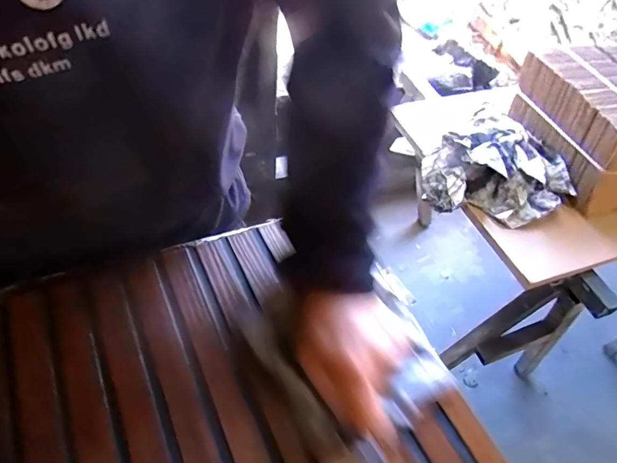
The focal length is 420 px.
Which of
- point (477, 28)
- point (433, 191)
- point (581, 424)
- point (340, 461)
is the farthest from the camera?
point (477, 28)

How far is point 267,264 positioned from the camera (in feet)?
1.280

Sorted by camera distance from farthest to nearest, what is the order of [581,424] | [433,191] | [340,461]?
[581,424], [433,191], [340,461]

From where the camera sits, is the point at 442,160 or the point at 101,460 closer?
the point at 101,460

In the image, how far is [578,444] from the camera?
1299 mm

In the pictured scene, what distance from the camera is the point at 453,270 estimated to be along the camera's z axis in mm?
1580

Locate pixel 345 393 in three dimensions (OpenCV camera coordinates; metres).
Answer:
(0.025, 0.111, 0.274)

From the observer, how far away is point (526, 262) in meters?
0.929

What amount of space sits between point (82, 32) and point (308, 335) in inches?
8.35

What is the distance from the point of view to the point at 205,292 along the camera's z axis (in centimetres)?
36.4

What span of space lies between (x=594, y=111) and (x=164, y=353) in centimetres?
86.9

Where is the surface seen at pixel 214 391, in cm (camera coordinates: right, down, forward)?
(-7.2, 12.3, 30.2)

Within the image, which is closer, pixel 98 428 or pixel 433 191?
pixel 98 428

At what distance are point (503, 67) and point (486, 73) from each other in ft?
1.057

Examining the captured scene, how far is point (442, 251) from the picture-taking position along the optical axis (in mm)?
1628

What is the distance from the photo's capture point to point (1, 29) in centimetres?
16.5

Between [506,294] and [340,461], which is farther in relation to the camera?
[506,294]

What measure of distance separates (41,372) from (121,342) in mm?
60

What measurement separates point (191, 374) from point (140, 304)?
8.2 cm

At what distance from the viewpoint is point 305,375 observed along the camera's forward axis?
297 millimetres

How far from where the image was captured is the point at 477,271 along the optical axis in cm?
155.1

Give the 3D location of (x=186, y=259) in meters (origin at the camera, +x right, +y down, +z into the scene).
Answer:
(-0.114, 0.029, 0.386)

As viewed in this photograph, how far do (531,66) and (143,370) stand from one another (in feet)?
3.303
